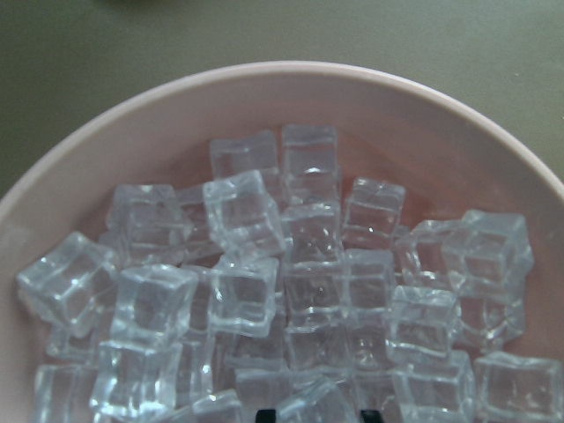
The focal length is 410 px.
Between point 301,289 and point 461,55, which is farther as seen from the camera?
point 461,55

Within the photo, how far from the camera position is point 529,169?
12.7 cm

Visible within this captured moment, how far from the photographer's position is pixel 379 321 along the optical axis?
0.157 metres

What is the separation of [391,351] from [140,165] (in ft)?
0.366

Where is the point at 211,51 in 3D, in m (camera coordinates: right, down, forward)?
(-0.038, -0.083, 0.213)

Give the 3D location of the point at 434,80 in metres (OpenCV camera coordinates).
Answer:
(0.082, -0.070, 0.220)

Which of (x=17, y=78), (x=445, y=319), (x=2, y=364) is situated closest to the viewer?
(x=2, y=364)

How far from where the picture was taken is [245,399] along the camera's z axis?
15.0 centimetres

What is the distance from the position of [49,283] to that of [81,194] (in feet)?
0.100

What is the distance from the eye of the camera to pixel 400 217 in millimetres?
166

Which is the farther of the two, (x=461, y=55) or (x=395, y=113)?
(x=461, y=55)

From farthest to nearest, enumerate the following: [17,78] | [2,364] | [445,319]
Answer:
[17,78], [445,319], [2,364]

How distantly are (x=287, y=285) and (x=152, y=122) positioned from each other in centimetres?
7.6

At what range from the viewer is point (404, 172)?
0.159 meters

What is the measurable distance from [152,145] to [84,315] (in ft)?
0.204

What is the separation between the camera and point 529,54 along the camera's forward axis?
8.84 inches

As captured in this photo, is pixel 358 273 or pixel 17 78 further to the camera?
pixel 17 78

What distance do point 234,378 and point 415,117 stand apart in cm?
11.3

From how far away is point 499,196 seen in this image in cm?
14.3

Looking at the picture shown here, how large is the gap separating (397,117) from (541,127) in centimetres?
13.6

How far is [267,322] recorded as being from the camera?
150mm

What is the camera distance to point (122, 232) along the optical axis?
0.140 metres

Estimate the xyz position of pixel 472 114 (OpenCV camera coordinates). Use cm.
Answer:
(5.8, -2.9, 12.4)
